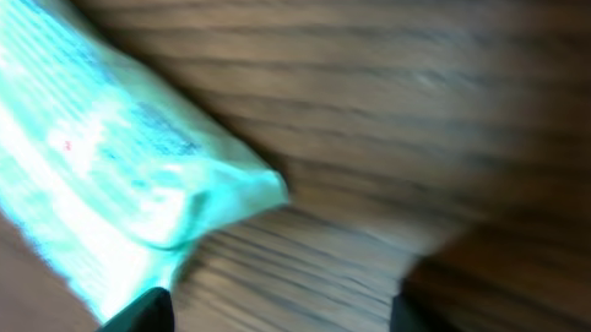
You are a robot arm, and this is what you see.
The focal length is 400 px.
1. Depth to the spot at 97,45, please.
About 0.099 m
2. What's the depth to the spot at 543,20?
About 0.067 m
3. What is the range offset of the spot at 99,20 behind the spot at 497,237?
About 0.030 m
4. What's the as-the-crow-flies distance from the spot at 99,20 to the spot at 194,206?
About 0.064 m
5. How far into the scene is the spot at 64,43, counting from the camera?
About 0.097 m
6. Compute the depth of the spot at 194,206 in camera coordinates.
About 0.091 m
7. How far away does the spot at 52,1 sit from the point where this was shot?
About 0.103 m
